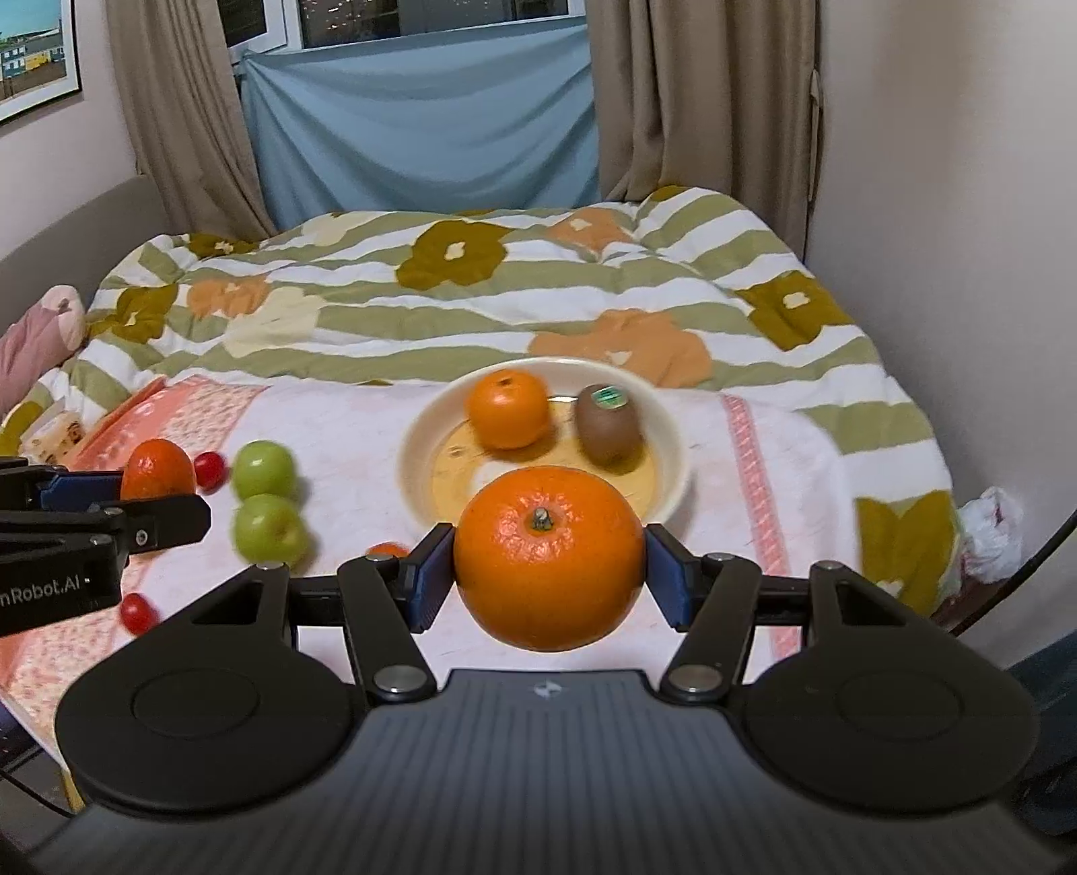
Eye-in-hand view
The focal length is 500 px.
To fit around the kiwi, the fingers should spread 4.5 centimetres.
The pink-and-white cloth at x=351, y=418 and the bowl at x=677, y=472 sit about 27.8 centimetres from each other.
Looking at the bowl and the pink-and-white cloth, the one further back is the pink-and-white cloth.
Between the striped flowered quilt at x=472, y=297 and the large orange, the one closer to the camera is the large orange.
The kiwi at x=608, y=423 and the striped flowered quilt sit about 64.6 centimetres from each other.
